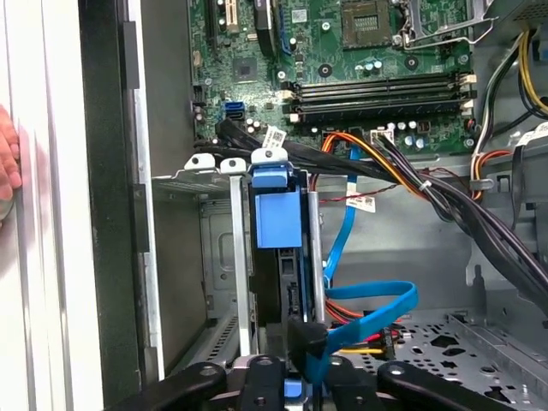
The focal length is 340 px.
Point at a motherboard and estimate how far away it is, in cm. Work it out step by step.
Position in the image: (309, 68)
Opposite edges: (193, 77), (474, 77)
Size in pixels = 474 - 193 = 281 px
Actual size ≈ 23.8 cm
Distance from the camera = focal length * actual size / size in pixels = 340 * 23.8 / 281 = 28.8 cm
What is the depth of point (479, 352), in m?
0.238
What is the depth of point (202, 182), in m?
0.209
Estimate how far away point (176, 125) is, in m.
0.244
